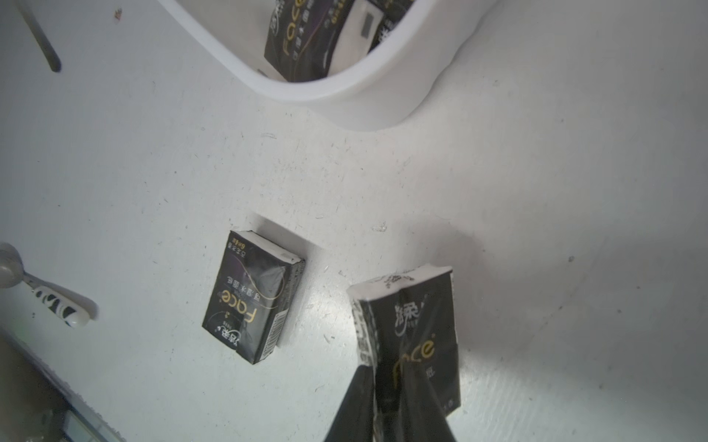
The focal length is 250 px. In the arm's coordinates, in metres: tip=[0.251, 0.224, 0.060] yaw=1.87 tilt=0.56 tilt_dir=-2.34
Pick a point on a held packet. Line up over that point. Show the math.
Held packet: at (417, 325)
Where the gripper would land: (398, 325)
Offset right in the image ≈ 0.015 m
Offset up in the image ≈ 0.018 m
Image right, in the arm's axes = (cos(yaw), sin(yaw)) = (cos(1.87), sin(1.87)) = (-0.295, 0.956)
Image up, in the arm's axes = (-sin(yaw), cos(yaw)) = (-0.956, -0.295)
Move = offset right × image right + offset up × image up = 0.015 × (-0.295, 0.956) + 0.018 × (-0.956, -0.295) = (-0.022, 0.009) m
Target = tip + move = (0.251, 0.224) + (-0.022, 0.009) = (0.229, 0.233) m
Length of the move = √((-0.022)² + 0.009²) = 0.024 m
Lined up before moving (within 0.02 m)? 0.024 ≥ 0.02, so no
